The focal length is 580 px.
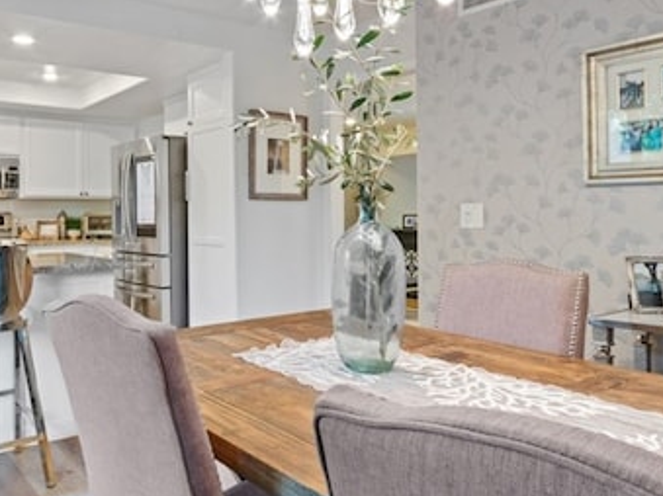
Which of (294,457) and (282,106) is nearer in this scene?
(294,457)

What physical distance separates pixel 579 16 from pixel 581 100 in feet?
1.21

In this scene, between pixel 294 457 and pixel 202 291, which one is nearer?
pixel 294 457

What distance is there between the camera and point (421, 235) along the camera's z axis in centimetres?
331

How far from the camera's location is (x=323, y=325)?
1.92 meters

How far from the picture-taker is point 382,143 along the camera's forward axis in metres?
1.30

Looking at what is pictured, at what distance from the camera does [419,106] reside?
10.8 feet

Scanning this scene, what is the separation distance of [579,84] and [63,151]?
461cm

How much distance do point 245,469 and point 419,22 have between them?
291 centimetres

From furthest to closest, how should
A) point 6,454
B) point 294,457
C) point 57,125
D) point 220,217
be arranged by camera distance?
point 57,125 → point 220,217 → point 6,454 → point 294,457

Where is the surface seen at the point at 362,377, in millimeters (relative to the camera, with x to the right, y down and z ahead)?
(58, 278, 1295)

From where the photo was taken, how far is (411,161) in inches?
344

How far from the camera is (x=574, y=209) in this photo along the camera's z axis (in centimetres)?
271

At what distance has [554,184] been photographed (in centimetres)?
276

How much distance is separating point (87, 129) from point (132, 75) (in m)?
1.89

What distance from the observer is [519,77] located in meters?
2.84

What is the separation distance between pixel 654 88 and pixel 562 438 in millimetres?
2445

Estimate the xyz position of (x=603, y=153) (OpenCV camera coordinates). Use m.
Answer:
(1.10, -0.41, 2.61)

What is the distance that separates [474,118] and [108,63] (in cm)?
234

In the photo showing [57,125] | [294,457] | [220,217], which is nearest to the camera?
[294,457]

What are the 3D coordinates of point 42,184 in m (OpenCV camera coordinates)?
(-2.84, -0.62, 5.23)

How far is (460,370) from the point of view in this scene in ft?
4.61

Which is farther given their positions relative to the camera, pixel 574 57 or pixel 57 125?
pixel 57 125
